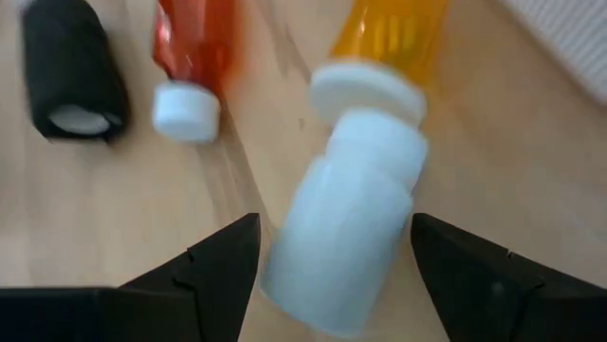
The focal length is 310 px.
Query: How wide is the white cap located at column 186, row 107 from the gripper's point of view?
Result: Approx. 2.9 centimetres.
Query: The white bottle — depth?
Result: Approx. 9.4 centimetres.
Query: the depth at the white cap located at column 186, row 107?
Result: Approx. 14.1 centimetres.
